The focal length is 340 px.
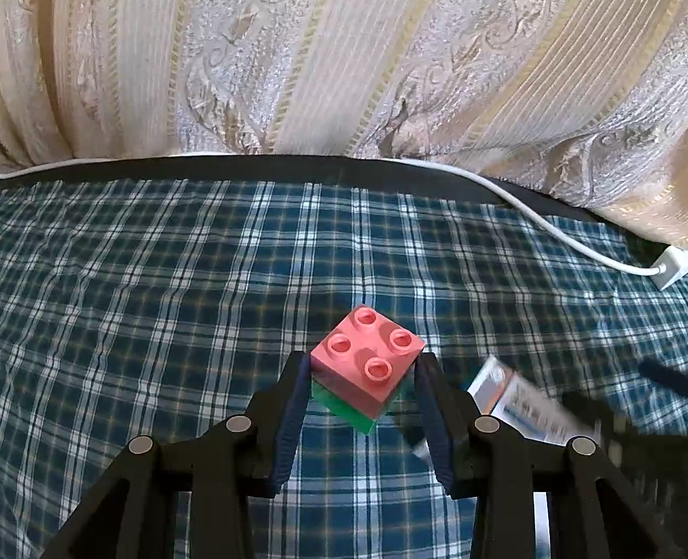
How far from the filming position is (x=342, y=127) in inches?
10.02

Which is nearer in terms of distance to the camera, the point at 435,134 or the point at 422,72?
the point at 422,72

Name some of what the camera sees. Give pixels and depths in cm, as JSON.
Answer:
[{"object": "plaid cloth", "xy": [142, 296], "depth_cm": 17.9}, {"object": "curtain", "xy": [360, 24], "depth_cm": 18.4}]

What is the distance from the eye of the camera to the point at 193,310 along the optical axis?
18.0 centimetres

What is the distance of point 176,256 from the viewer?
0.663ft

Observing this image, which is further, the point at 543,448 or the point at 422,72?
the point at 422,72

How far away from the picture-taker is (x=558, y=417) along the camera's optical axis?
138 millimetres

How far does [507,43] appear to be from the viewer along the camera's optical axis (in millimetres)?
179

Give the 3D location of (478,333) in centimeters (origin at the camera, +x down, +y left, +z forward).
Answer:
(3.3, -8.1, 19.0)

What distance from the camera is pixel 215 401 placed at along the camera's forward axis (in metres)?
0.150

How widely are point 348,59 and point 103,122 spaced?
0.236m

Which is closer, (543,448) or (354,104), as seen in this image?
(543,448)

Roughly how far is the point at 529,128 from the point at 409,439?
23.9cm

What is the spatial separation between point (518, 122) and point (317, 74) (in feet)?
0.525

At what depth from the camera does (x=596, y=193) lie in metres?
0.240

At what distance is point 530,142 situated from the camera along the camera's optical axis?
234 millimetres

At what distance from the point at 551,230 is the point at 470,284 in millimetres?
114

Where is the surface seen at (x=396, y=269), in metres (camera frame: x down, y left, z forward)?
(-0.006, -0.034, 0.214)
